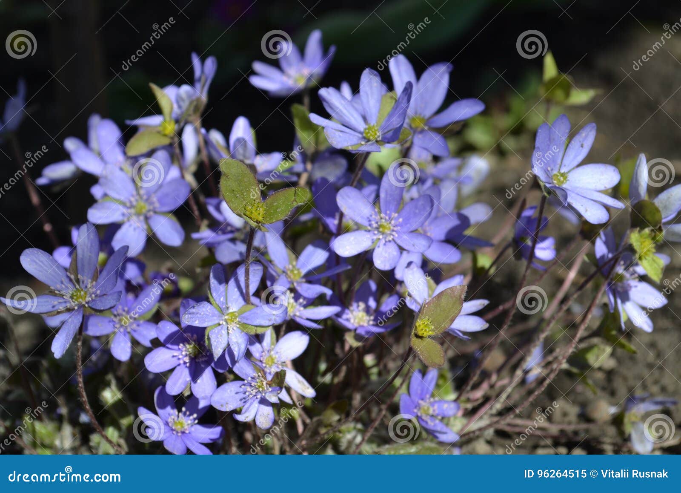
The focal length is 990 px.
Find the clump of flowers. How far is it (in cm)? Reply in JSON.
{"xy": [333, 264], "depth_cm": 29.8}
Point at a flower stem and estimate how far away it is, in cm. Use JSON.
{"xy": [85, 395], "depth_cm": 27.8}
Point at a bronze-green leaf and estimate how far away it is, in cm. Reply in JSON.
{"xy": [241, 190], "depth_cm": 25.7}
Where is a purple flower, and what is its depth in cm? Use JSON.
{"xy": [571, 174], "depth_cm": 28.6}
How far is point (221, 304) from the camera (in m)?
0.269
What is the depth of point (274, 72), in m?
0.348
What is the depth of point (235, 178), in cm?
25.6
